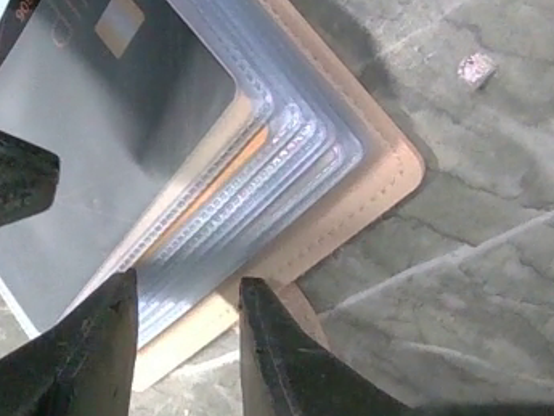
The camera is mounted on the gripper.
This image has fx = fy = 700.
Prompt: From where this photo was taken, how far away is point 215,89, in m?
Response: 0.120 metres.

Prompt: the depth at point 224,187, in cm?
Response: 13.1 centimetres.

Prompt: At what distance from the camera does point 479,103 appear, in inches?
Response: 5.0 inches.

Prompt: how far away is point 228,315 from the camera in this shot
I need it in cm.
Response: 16.4 centimetres.

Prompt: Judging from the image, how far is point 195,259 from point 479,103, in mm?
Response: 64 millimetres.

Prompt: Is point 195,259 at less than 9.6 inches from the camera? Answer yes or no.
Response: Yes.

